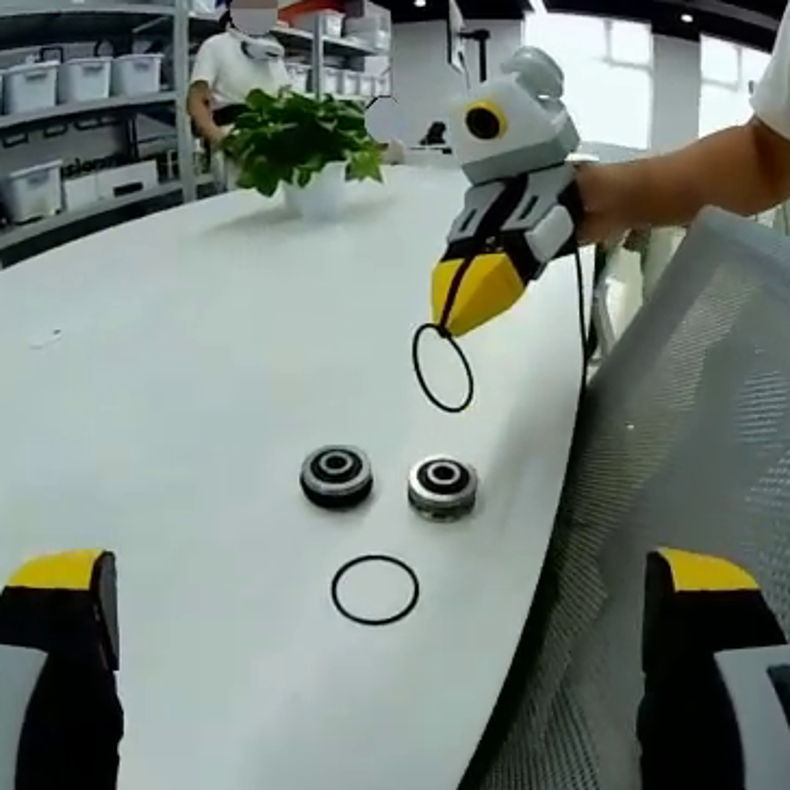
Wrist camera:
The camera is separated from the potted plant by 0.880 meters.
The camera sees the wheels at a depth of 0.264 meters.
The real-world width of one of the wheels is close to 0.043 meters.
